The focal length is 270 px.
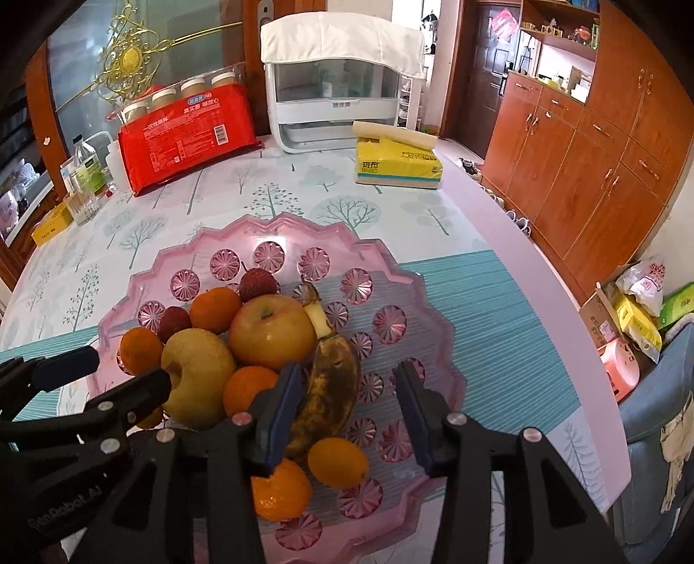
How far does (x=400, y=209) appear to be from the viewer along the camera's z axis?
35.4 cm

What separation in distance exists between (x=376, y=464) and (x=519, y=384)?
0.533 ft

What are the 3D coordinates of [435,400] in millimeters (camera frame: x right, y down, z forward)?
(32, 37, 87)

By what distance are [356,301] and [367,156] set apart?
0.26m

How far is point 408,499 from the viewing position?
0.10 m

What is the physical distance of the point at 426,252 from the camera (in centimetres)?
30.3

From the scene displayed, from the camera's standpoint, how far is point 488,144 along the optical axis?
213.7cm

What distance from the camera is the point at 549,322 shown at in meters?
0.25

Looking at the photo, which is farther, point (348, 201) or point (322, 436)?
point (348, 201)

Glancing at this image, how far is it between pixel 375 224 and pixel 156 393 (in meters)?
0.30

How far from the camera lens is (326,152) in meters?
0.46

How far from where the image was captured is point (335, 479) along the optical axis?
12.3cm

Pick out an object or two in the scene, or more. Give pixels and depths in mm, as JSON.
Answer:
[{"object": "browned banana", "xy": [331, 390], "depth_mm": 159}, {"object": "yellow pear", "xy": [198, 372], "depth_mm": 142}, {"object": "yellow tissue pack", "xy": [399, 162], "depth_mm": 356}, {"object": "white appliance", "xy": [342, 82], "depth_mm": 364}, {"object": "pink scalloped tray", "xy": [416, 282], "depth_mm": 183}, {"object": "red-yellow apple", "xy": [271, 332], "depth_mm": 166}]

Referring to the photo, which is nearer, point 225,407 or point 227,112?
point 225,407

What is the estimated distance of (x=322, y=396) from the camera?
0.16m

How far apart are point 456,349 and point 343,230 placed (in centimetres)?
14.8

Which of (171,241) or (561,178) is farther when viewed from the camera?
(561,178)

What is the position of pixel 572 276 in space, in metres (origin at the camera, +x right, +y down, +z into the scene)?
(1.404, -0.141, 1.214)
